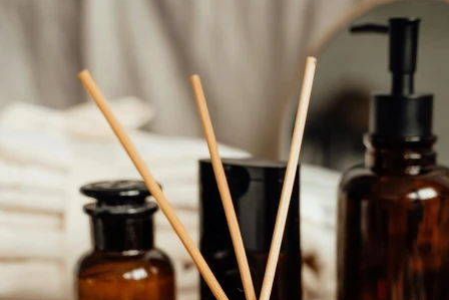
**Find the depth of the reed diffuser stick located at <283, 213>. Tell me briefly.**
Maybe 694 mm.

**What is the longest measurement of the black jar lid? Answer in a sentence.**
I'd say 45 mm.

**How long is the black pump dispenser in reality? Tell me briefly.**
71 mm, roughly.

